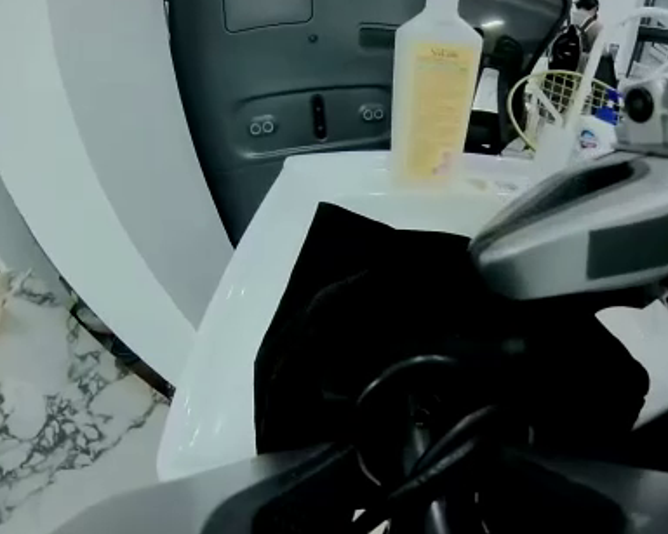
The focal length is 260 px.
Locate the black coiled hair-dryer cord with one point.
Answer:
(421, 467)

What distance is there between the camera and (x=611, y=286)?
0.191ft

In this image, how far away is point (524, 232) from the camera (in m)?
0.078

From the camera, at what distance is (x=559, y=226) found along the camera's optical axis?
6.6 centimetres

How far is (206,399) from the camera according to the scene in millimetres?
159

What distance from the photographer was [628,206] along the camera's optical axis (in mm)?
49

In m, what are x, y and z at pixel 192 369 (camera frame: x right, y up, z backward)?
(-0.102, -0.067, -0.176)

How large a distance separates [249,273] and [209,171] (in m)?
0.447

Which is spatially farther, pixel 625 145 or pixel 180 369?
pixel 180 369

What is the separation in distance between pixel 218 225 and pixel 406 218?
1.394 feet

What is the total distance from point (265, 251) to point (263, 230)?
38mm

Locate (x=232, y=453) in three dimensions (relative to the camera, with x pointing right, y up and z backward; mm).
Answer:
(-65, -102, -131)

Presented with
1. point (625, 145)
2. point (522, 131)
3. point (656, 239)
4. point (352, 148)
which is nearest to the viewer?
point (656, 239)

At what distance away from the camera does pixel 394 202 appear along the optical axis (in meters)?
0.380

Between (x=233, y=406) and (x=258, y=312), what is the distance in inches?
3.13

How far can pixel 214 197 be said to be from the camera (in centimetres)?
62.0

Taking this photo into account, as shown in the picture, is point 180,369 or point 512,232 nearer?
point 512,232

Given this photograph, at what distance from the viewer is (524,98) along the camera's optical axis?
28.11 inches
